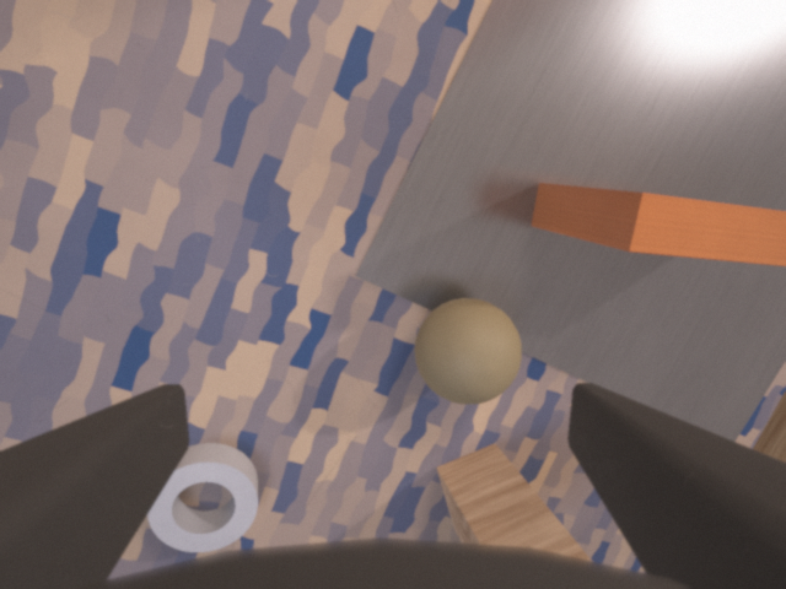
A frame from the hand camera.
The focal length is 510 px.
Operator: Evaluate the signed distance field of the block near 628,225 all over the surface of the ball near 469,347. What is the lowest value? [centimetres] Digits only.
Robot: 5.1
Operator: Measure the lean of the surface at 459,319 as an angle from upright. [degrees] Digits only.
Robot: 27
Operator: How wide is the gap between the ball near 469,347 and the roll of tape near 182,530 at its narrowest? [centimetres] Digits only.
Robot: 10.7
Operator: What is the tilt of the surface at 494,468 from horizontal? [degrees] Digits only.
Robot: 90
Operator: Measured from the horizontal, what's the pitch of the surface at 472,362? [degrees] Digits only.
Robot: 21
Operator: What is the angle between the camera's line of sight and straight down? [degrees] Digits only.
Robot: 21
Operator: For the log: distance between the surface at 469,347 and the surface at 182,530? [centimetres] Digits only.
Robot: 18.1
